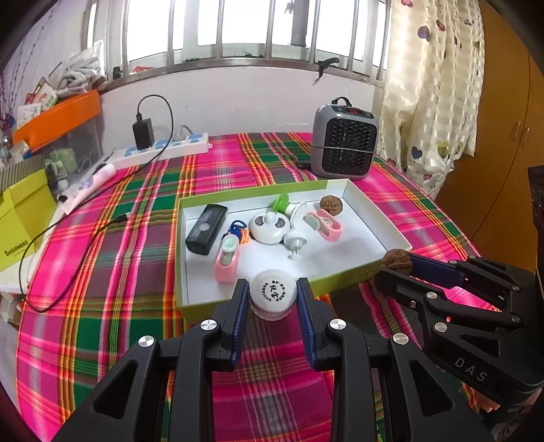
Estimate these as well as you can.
Sanity check: how long is the pink clip at (322,221) really?
I'd say 4.6 centimetres.
